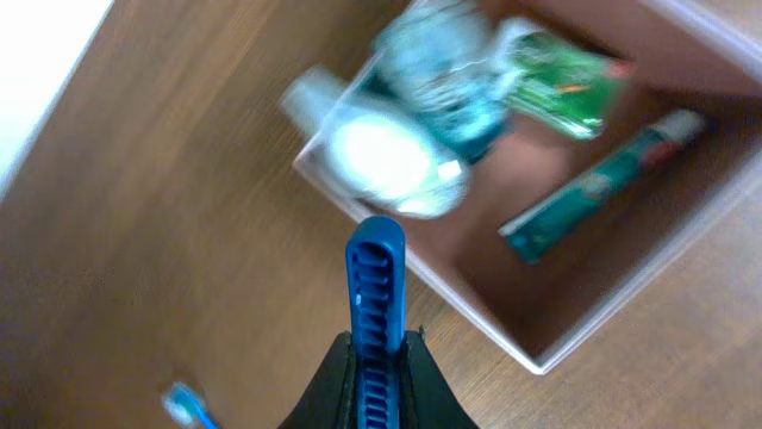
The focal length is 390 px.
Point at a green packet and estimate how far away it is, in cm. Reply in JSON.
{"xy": [560, 82], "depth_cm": 26.0}
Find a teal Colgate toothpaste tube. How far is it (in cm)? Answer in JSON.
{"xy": [532, 232], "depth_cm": 28.8}
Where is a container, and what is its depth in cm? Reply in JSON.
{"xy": [538, 305], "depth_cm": 29.7}
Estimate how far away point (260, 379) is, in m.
0.357
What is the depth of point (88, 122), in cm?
38.2
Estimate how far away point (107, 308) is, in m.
0.391
